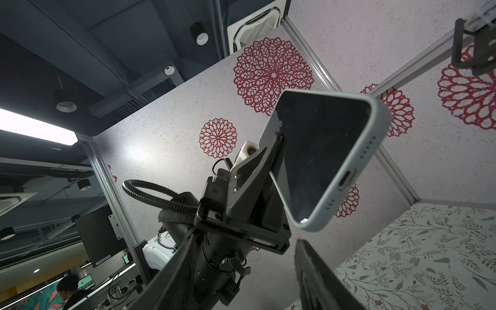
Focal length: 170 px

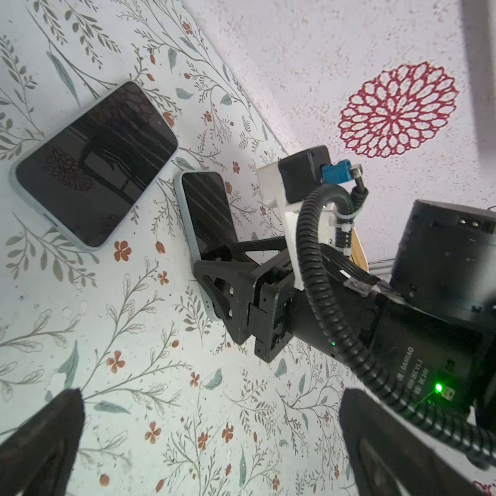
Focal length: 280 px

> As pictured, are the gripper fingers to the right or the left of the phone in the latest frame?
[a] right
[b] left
a
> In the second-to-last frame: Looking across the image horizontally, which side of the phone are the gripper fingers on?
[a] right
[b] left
b
